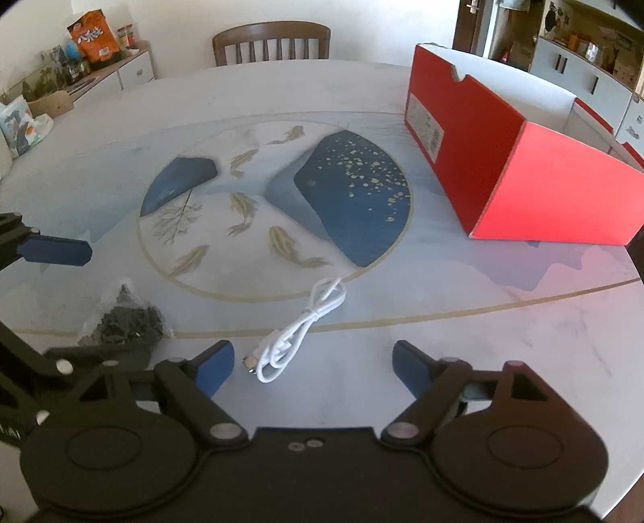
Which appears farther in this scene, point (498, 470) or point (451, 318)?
point (451, 318)

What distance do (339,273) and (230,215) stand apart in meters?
0.100

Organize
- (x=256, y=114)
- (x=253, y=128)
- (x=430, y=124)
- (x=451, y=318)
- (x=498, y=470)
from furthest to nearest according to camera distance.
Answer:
(x=256, y=114), (x=253, y=128), (x=430, y=124), (x=451, y=318), (x=498, y=470)

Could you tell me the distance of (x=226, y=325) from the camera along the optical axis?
174 millimetres

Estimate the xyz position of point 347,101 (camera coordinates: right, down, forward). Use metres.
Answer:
(0.044, -0.244, 0.369)

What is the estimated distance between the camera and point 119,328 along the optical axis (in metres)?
0.148

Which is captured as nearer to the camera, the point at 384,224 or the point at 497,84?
the point at 384,224

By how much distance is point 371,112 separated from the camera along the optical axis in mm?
348

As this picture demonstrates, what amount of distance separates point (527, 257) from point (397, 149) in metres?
0.172

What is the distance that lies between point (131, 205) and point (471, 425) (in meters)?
0.298

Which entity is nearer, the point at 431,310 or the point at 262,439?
the point at 262,439

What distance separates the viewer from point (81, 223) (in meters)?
0.231

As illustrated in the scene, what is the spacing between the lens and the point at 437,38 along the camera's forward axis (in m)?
0.909

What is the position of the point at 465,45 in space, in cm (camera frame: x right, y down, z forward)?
(148.7, -229.7, 205.3)

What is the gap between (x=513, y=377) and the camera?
0.072 metres

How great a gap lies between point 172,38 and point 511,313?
138.4 centimetres

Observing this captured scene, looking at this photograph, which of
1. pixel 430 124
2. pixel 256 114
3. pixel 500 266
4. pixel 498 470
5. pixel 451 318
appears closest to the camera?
pixel 498 470

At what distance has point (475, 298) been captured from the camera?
186 millimetres

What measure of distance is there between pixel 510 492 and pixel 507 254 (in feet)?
0.728

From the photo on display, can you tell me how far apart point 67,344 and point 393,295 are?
0.773 feet

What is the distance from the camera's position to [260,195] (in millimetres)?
243

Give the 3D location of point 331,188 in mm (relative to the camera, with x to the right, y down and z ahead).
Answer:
(13, -74, 249)

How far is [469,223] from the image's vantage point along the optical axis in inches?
8.39
